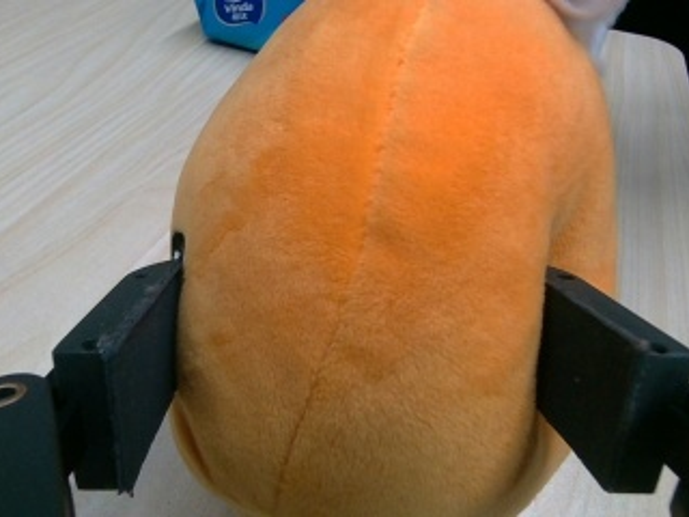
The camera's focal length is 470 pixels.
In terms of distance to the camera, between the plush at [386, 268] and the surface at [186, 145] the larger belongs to the surface at [186, 145].
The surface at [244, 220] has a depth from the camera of 7.4 centimetres.
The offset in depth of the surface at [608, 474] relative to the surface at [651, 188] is -17.8 centimetres.
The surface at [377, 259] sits 6.8 centimetres from the camera.
